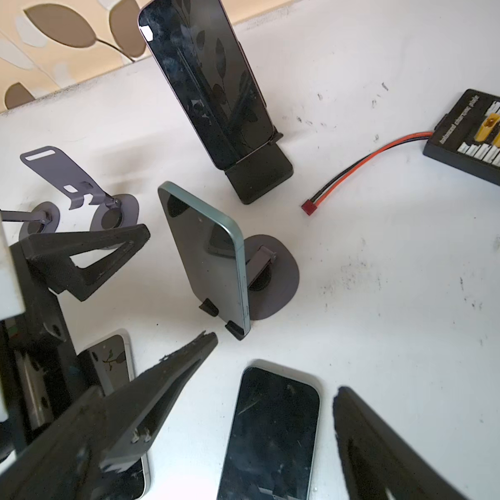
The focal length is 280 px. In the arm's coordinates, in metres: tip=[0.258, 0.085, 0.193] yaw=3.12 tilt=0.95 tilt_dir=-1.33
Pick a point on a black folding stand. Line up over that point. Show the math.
Black folding stand: at (260, 172)
Going straight down, the gripper lands at: (285, 389)
Error right in the picture: about -0.007 m
Error up in the picture: about 0.218 m
Picture right, in the arm's axes = (cos(yaw), sin(yaw)) = (cos(3.12), sin(3.12)) = (-1.000, 0.022)
Picture up, in the arm's axes = (-sin(yaw), cos(yaw)) = (-0.022, -1.000)
Move = error right * picture right + error up * picture up = -0.007 * (-1.000, 0.022) + 0.218 * (-0.022, -1.000) = (0.002, -0.218) m
New position = tip + move = (0.258, 0.085) + (0.002, -0.218) = (0.260, -0.133) m
Length of the move = sqrt(0.002^2 + (-0.218)^2) = 0.218 m
Lined up before moving (within 0.02 m)? 0.218 >= 0.02, so no
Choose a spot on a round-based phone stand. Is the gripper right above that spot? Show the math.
Round-based phone stand: at (276, 276)
Going straight down, the gripper lands at: (285, 389)
Error right in the picture: about 0.001 m
Error up in the picture: about 0.098 m
Picture right, in the arm's axes = (cos(yaw), sin(yaw)) = (cos(3.12), sin(3.12)) = (-1.000, 0.022)
Picture up, in the arm's axes = (-sin(yaw), cos(yaw)) = (-0.022, -1.000)
Move = error right * picture right + error up * picture up = 0.001 * (-1.000, 0.022) + 0.098 * (-0.022, -1.000) = (-0.003, -0.098) m
New position = tip + move = (0.258, 0.085) + (-0.003, -0.098) = (0.255, -0.013) m
Length of the move = sqrt((-0.003)^2 + (-0.098)^2) = 0.098 m
Lined up (within 0.02 m)? 0.098 >= 0.02, so no
